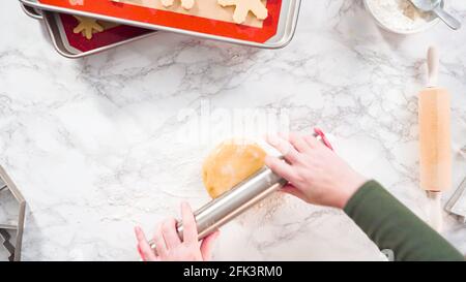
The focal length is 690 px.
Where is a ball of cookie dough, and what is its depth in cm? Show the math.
Pixel: (231, 165)
Edges: (204, 184), (260, 147)
Apparent span = √((260 − 204)² + (184 − 147)²) = 67 px
Physical span ≈ 14.2 cm
Distance from the camera = focal length × physical span ÷ apparent span = 690 × 14.2 ÷ 67 = 146.2 cm
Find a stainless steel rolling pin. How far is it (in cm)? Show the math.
Pixel: (239, 199)
Edges: (152, 247), (326, 139)
Apparent span = √((326 − 152)² + (247 − 139)²) = 205 px
Physical span ≈ 40.7 cm
Distance from the camera = focal length × physical span ÷ apparent span = 690 × 40.7 ÷ 205 = 137.0 cm
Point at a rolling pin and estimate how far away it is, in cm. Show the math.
Pixel: (435, 141)
Edges: (433, 48), (437, 229)
Apparent span = √((437 − 433)² + (229 − 48)²) = 181 px
Physical span ≈ 38.0 cm
Distance from the camera = focal length × physical span ÷ apparent span = 690 × 38.0 ÷ 181 = 144.9 cm
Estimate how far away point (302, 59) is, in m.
1.490
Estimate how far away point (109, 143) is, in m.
1.508
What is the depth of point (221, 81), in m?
1.497
